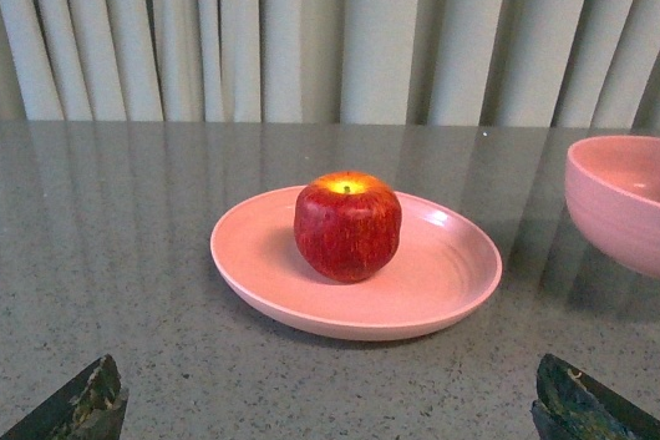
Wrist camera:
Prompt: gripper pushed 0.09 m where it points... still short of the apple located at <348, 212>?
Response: yep

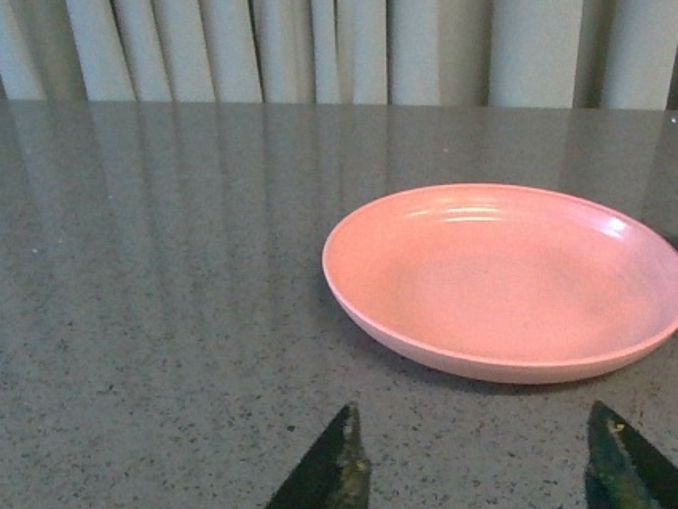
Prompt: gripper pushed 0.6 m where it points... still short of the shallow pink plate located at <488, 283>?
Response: nope

